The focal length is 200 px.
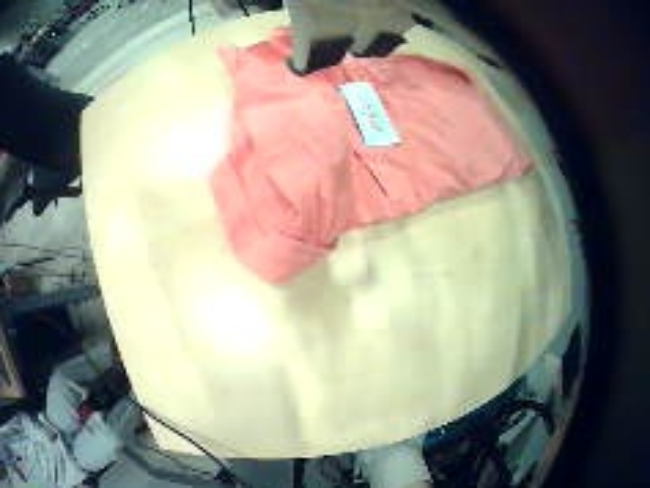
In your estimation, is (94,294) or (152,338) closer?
(152,338)

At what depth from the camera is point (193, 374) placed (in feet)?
0.655

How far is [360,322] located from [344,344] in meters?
0.032

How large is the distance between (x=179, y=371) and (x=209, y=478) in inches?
67.98

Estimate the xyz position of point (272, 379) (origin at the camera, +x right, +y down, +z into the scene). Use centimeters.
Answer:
(-5.2, 16.7, 21.7)

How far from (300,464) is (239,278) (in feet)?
1.082

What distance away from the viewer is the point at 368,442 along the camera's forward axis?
0.230 m

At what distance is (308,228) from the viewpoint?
0.156 meters

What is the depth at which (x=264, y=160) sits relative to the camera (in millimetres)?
168

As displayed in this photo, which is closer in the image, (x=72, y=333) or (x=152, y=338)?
(x=152, y=338)

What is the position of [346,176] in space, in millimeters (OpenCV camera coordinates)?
(23, -62, 204)

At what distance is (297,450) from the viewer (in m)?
0.212

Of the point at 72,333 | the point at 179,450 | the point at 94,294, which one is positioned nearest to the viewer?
the point at 179,450

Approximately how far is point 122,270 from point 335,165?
0.310m

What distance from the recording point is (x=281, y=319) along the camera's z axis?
226mm

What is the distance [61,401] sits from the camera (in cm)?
17.1

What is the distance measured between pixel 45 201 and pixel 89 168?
794 mm

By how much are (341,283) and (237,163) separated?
0.569 ft

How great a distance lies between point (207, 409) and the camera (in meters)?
0.196

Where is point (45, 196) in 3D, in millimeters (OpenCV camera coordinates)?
(-949, -302, 289)

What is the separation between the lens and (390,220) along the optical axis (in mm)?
256

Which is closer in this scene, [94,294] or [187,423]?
[187,423]

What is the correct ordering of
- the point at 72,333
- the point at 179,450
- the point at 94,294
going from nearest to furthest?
the point at 179,450
the point at 94,294
the point at 72,333
